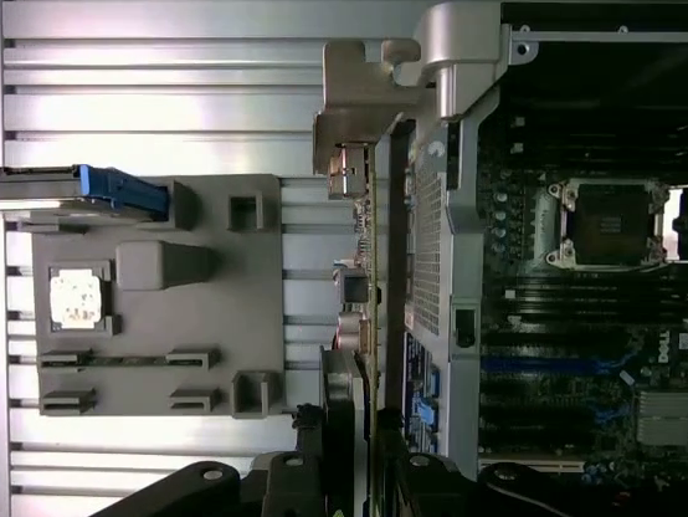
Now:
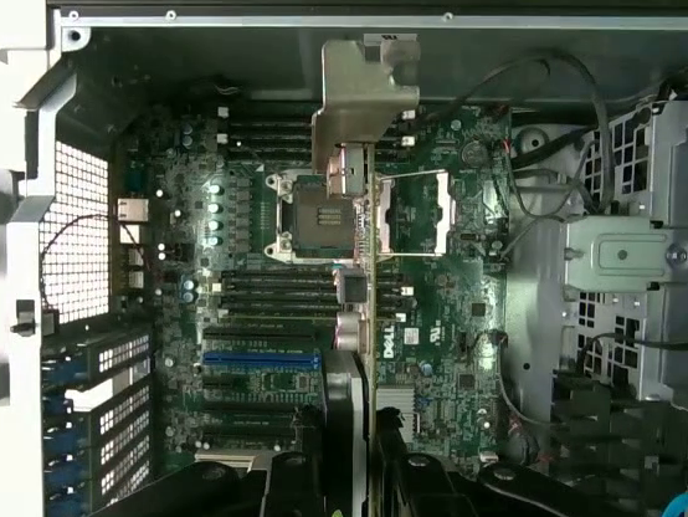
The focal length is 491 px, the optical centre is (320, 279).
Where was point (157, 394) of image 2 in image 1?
hidden
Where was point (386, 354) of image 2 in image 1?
[661, 359]
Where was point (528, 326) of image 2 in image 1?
out of view
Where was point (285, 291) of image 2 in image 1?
[564, 297]
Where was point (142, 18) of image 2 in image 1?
[588, 32]
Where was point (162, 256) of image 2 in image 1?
hidden
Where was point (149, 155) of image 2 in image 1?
hidden
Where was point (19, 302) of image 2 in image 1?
[459, 313]
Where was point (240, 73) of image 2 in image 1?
[568, 85]
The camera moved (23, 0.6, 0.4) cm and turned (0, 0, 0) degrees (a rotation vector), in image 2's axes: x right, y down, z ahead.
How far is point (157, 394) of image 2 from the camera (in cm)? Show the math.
Match in image 1: hidden, so can't triangulate
Depth by eye ≈ 40.6 cm
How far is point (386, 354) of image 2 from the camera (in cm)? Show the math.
Match in image 1: (661, 359)
Lens distortion: small
Without the rotation = (661, 359) rotated by (0, 0, 0) degrees = (661, 359)
Shift in x = 661 - 386 = 275 px
Pixels from centre = 661 - 320 = 341 px
Depth = (focal length · move right - pixels from centre · move ahead) / shift = (491 · 23 - 341 · 0.4) / 275 = (11293 - 136.4) / 275 = 11156.6 / 275 = 40.6 cm
